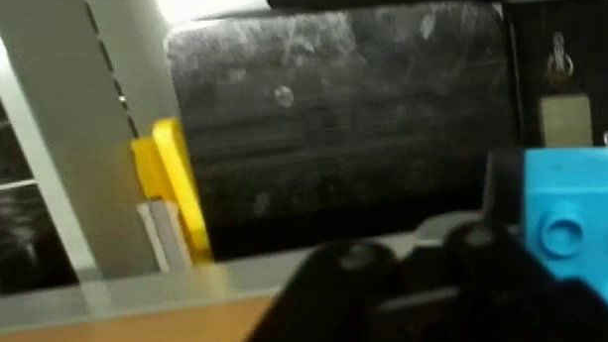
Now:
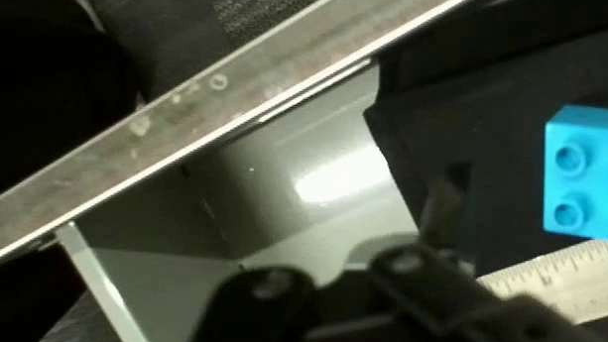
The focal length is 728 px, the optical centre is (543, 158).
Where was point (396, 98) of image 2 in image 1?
out of view
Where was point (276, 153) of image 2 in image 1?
out of view
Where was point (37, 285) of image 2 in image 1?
out of view
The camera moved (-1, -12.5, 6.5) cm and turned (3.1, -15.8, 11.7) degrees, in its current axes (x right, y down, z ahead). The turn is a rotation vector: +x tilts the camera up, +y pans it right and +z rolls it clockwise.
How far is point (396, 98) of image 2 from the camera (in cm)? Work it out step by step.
Same point in image 1: out of view, so can't triangulate
Depth by eye ~ 25.0 cm
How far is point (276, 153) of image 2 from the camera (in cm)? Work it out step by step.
Same point in image 1: out of view, so can't triangulate
Depth by eye ~ 30.7 cm
